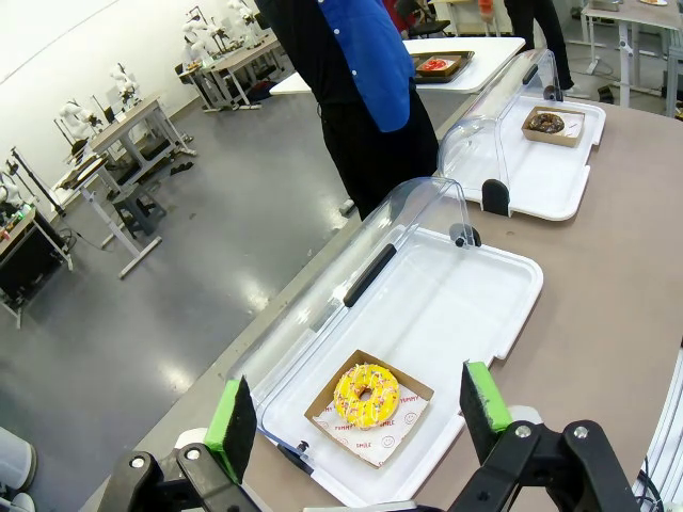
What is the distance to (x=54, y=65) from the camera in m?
3.623

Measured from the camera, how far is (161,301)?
2465 mm

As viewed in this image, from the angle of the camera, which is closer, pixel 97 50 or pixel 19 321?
pixel 19 321

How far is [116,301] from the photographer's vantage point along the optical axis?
2670 millimetres

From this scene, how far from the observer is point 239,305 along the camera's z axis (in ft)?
7.158

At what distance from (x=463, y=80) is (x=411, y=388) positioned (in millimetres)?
1076

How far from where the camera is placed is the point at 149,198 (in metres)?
3.293

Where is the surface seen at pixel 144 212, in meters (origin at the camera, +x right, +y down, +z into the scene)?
(-1.826, -0.451, 3.257)

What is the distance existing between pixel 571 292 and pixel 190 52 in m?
5.798

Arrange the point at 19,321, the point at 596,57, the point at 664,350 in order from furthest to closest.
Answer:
the point at 19,321, the point at 596,57, the point at 664,350

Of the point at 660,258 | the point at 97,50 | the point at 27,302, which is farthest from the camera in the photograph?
the point at 97,50

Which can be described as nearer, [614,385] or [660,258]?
[614,385]

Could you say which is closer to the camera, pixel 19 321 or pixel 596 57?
pixel 596 57

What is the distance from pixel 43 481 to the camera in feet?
5.389

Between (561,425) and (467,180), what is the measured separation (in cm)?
53.2

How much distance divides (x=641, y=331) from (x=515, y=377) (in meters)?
0.214

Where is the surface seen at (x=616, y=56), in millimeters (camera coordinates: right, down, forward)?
(2687, -2006, 2694)

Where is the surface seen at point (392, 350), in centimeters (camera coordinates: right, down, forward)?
(7.9, 13.7, 58.2)

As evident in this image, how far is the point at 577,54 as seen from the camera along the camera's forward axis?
288.8 cm

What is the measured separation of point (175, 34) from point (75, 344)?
15.468 feet

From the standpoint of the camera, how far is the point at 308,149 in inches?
125.39

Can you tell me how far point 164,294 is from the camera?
2.495 m

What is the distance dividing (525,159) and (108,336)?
2.765 metres
